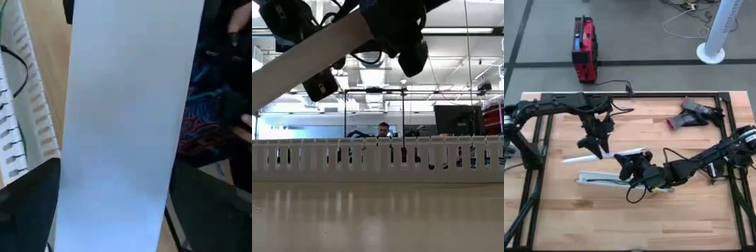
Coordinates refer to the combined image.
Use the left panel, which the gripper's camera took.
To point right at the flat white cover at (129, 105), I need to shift 5 mm to the right and 32 mm up.
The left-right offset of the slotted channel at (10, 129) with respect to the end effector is 94 mm to the left.
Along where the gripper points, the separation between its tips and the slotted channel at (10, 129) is 118 mm.
